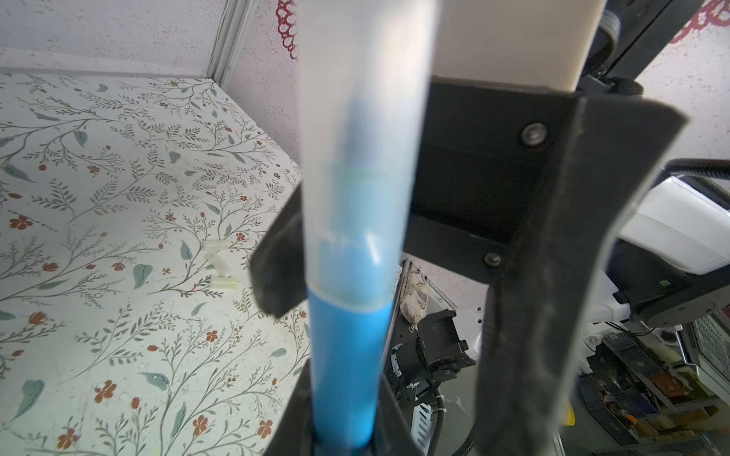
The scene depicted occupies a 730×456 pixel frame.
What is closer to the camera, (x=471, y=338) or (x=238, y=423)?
(x=238, y=423)

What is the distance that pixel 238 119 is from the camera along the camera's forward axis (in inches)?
24.58

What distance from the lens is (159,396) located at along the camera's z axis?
0.855ft

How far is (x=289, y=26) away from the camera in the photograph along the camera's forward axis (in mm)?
624

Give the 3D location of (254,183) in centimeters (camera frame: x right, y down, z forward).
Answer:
(-19.2, -8.1, 52.8)

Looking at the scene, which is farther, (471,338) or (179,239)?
(471,338)

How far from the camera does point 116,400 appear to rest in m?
0.241

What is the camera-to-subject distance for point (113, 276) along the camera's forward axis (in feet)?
0.971

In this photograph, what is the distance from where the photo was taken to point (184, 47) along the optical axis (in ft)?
1.956

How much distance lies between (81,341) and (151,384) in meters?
0.076

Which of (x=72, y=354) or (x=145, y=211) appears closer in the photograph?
(x=72, y=354)

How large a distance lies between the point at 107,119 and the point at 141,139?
0.051 meters

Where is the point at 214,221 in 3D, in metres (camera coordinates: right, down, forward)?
(-0.217, -0.006, 0.419)

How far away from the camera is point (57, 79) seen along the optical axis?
39.5 centimetres

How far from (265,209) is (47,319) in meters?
0.312

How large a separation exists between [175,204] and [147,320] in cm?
17.2

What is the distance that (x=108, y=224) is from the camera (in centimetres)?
32.4

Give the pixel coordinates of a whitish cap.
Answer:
[356,137]

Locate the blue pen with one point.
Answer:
(348, 355)
